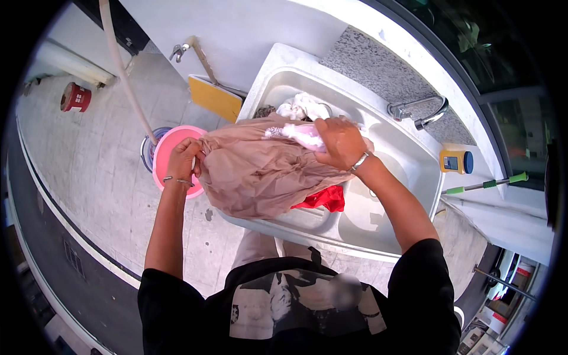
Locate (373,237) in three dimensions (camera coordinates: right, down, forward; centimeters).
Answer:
(37.9, 21.7, 67.3)

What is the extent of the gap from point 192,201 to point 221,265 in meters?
0.57

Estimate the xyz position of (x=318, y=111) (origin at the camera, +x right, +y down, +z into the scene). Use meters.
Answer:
(0.101, -0.214, 0.491)

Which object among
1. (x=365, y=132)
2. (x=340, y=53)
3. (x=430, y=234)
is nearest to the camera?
(x=430, y=234)

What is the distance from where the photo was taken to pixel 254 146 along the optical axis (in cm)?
41.1

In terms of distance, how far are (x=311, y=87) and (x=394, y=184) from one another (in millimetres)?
402

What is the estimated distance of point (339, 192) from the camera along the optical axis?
1.796ft

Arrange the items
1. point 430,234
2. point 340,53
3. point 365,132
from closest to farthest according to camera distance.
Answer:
1. point 430,234
2. point 340,53
3. point 365,132

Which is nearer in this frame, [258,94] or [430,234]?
[430,234]

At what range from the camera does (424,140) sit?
54.0 centimetres

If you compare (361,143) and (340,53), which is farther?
(340,53)

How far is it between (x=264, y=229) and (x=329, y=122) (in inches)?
12.71

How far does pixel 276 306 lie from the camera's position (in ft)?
0.69

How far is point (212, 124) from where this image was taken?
3.760 ft

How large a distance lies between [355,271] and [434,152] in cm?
136.3

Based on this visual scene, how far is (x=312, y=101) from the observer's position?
49.2 centimetres

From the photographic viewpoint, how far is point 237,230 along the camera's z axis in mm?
1299

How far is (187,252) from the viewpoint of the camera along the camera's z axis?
127.3 centimetres

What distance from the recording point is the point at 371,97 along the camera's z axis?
49.1 cm

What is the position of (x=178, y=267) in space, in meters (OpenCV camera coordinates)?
(-0.216, 0.169, 0.301)

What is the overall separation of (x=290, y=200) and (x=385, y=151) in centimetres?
53.7

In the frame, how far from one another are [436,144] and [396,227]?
1.829ft
